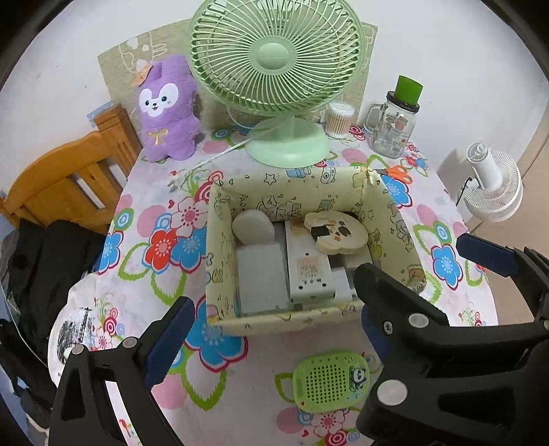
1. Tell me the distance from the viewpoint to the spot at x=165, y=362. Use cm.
7 centimeters.
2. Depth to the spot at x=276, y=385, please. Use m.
0.20 meters.
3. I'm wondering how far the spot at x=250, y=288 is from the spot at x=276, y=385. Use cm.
12 centimeters.
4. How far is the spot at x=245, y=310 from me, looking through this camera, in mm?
210 millimeters.
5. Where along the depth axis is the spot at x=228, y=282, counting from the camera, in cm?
20 centimeters.
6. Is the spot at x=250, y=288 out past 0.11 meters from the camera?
Yep.
